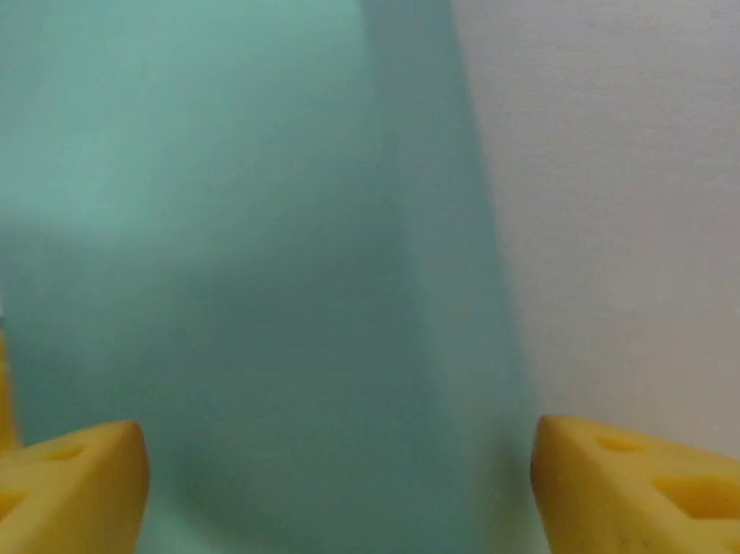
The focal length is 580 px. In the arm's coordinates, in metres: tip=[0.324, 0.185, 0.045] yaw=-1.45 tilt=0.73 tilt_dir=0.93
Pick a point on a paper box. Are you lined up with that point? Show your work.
Paper box: pixel (226, 245)
Spot straight below the gripper: (337, 448)
Gap right in the picture: about -0.014 m
Gap up in the picture: about 0.033 m
Picture right, in the arm's axes = (cos(yaw), sin(yaw)) = (cos(-1.45), sin(-1.45)) = (0.121, -0.993)
Picture up, in the arm's axes = (-sin(yaw), cos(yaw)) = (0.993, 0.121)
Move = gap right * picture right + gap up * picture up = -0.014 * (0.121, -0.993) + 0.033 * (0.993, 0.121) = (0.031, 0.018) m
Goal = tip + move = (0.324, 0.185) + (0.031, 0.018) = (0.355, 0.203) m
Distance to move = sqrt(0.031^2 + 0.018^2) = 0.036 m
Lined up (within 0.02 m)? 0.036 >= 0.02, so no
